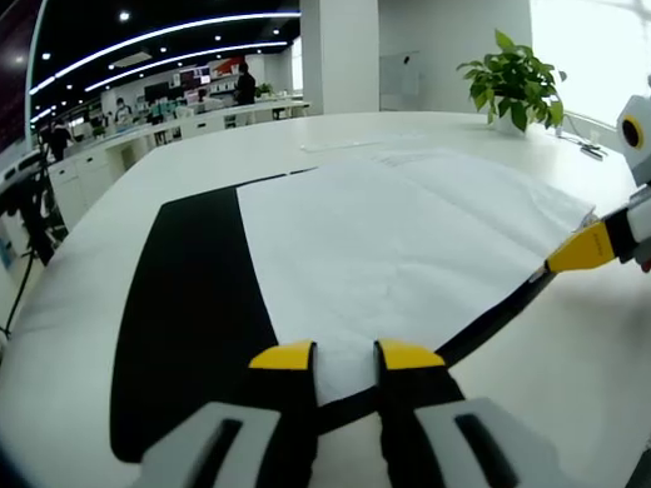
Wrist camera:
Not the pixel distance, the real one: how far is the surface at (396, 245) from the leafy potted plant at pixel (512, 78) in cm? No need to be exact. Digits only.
84
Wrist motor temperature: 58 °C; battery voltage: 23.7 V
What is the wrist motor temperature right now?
The wrist motor temperature is 58 °C.
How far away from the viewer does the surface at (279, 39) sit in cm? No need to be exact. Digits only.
512
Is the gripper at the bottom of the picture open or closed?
Partly open
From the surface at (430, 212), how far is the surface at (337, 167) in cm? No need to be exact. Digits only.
17
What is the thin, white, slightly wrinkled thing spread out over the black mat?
It looks like a white cloth or sheet.
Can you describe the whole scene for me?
A gripper with yellow-tipped fingers is over a white table, where a white sheet of material lies across a black mat. Another yellow-and-black gripper reaches in from the right near the sheet's edge, and a green plant stands toward the back of the table. Beyond is a large room with people, counters and curved strip lights on a dark ceiling.
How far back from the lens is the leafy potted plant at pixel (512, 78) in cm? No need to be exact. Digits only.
55
